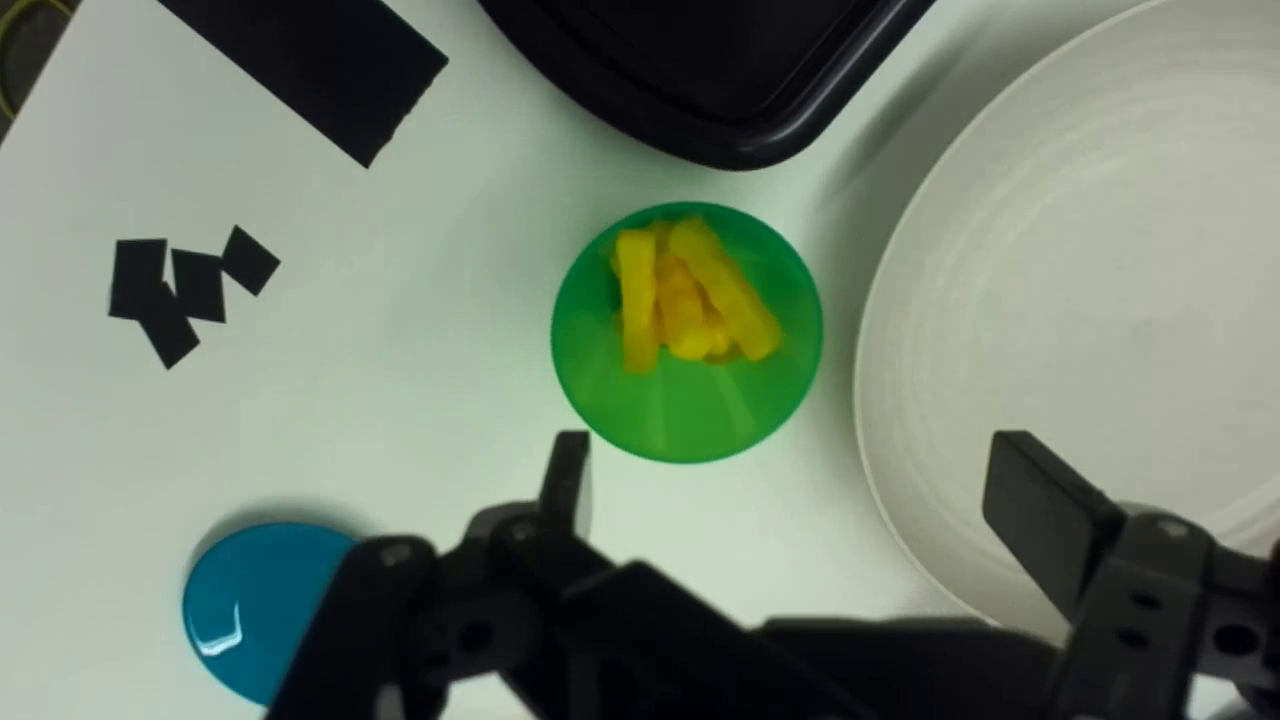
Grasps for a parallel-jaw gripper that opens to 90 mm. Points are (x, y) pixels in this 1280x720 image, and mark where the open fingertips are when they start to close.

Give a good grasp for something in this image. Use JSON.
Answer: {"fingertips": [[549, 259], [813, 244]]}

